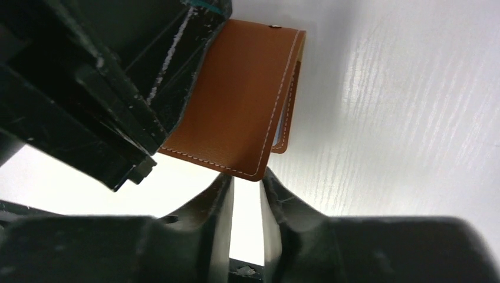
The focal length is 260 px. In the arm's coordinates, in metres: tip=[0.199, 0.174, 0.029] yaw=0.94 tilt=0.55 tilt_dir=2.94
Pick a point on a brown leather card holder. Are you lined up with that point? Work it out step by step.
Brown leather card holder: at (223, 138)
Spot straight below the gripper: (255, 154)
Gap right in the image ~ -0.005 m
Gap up in the image ~ 0.029 m
Image right, in the arm's axes = (cos(yaw), sin(yaw)) = (cos(0.94), sin(0.94)) = (0.590, 0.808)
Image up, in the arm's axes = (-sin(yaw), cos(yaw)) = (-0.808, 0.590)
Move = gap right * image right + gap up * image up = -0.005 * (0.590, 0.808) + 0.029 * (-0.808, 0.590) = (-0.026, 0.013) m
Goal = tip + move = (0.199, 0.174) + (-0.026, 0.013) = (0.173, 0.187) m
Length of the move = sqrt((-0.026)**2 + 0.013**2) = 0.029 m
Lined up (within 0.02 m)? 0.029 >= 0.02, so no
